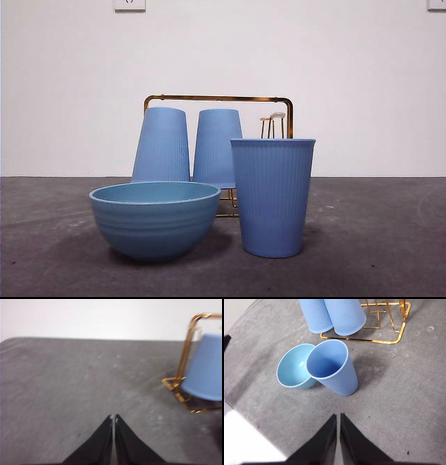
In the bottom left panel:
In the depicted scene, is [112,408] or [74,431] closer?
[74,431]

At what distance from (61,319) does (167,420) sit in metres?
0.560

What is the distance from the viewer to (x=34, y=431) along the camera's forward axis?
0.848 ft

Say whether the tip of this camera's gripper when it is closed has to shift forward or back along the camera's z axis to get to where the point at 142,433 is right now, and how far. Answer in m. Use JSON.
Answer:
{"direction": "forward", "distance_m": 0.143}

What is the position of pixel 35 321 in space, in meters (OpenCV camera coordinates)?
(-0.307, -0.240, 0.626)

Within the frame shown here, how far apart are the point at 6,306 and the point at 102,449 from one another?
2.354 ft

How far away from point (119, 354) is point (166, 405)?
0.280m

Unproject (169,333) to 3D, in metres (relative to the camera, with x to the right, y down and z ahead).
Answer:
(0.248, -0.217, 0.705)

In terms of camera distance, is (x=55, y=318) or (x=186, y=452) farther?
(x=55, y=318)

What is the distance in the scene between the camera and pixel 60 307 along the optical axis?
60.9cm

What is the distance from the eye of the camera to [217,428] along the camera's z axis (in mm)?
284

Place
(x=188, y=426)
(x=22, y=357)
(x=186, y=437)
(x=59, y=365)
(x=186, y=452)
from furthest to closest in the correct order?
(x=22, y=357) > (x=59, y=365) > (x=188, y=426) > (x=186, y=437) > (x=186, y=452)

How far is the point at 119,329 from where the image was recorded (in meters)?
0.671

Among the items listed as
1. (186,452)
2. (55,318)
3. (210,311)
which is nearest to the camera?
(186,452)

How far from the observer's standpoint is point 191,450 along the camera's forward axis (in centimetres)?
24.3

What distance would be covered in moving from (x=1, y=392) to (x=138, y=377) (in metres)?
0.323

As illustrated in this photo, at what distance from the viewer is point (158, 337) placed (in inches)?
27.88

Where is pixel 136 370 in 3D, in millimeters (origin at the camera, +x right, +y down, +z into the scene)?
(68, -36, 460)

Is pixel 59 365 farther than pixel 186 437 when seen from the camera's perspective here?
Yes

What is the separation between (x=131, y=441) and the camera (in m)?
0.083

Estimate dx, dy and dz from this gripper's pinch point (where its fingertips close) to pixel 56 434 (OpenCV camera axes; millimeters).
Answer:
(-92, 55, 131)

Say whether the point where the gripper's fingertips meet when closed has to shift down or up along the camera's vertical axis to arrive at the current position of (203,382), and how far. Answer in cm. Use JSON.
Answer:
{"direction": "up", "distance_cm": 3.0}

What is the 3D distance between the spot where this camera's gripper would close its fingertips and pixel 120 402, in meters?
0.207

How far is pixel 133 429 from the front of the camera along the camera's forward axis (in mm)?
271

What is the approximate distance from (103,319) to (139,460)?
64.8 centimetres

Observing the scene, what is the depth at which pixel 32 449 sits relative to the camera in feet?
0.756

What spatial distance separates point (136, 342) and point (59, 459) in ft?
1.835
